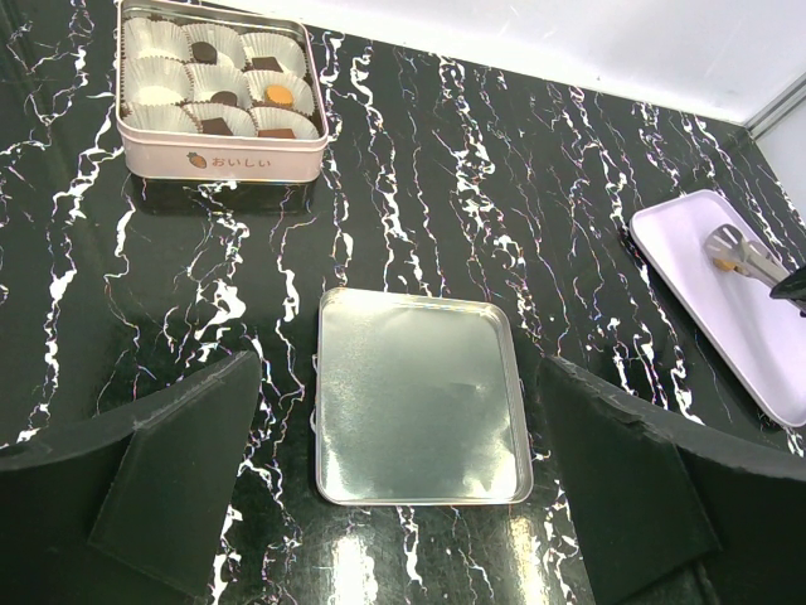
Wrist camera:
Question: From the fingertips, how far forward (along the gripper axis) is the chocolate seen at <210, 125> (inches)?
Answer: Approx. 14.0 inches.

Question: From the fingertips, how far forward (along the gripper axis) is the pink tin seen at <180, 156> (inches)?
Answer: Approx. 11.8 inches.

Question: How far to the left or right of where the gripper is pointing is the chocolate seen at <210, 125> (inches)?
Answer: 7.4 inches to the left.

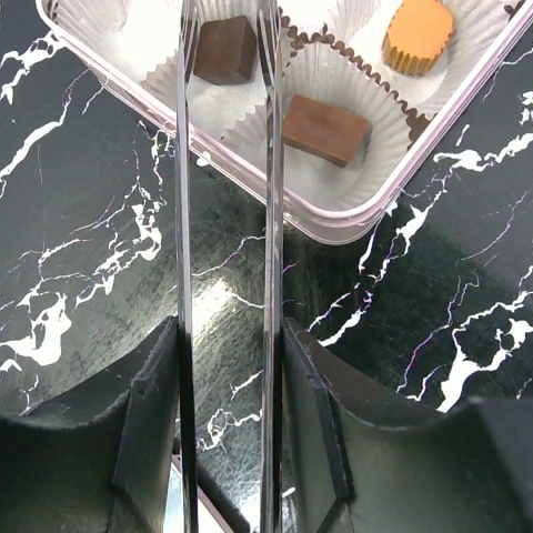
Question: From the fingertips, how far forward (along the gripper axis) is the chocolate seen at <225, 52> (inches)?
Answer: Approx. 5.0 inches.

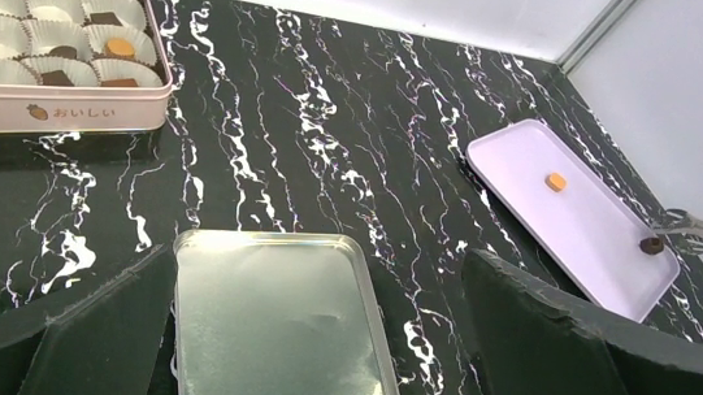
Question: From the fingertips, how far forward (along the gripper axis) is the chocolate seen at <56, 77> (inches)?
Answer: Approx. 12.6 inches.

